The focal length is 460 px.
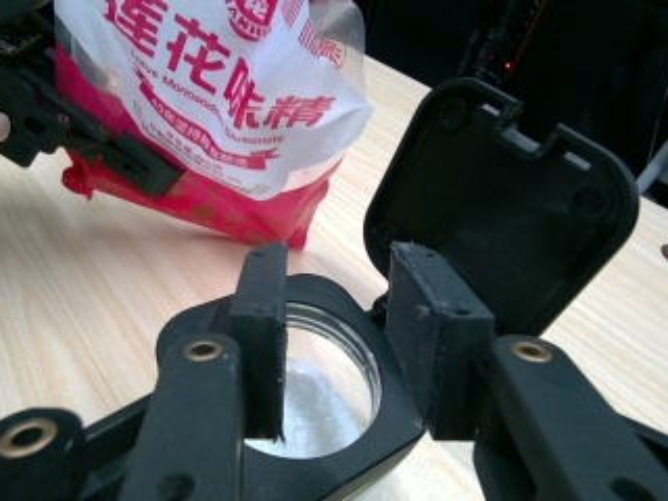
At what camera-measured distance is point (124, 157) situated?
0.729ft

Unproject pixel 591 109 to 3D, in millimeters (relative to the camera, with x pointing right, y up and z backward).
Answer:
(990, 544, -1819)

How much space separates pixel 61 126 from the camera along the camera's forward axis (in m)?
0.198

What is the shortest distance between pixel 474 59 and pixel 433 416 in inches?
77.62

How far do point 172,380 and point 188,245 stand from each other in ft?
0.799

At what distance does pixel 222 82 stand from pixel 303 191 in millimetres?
77

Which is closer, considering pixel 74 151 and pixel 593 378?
pixel 74 151

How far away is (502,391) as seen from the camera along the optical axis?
0.220ft

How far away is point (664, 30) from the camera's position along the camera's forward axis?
1589mm

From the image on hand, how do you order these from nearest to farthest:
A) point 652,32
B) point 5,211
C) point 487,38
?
point 5,211 → point 652,32 → point 487,38

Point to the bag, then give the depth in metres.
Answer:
[224, 94], 0.180 metres

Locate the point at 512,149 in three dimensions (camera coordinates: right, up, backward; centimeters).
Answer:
(5.0, 2.9, -13.2)

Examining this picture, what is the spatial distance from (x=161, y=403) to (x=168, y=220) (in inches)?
10.63

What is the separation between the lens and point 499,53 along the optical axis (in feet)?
6.319

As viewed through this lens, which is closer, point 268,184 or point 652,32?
point 268,184

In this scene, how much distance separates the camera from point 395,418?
0.138 m

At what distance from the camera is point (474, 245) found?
0.475ft

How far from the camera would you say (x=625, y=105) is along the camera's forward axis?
1754 mm

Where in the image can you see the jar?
(318,401)
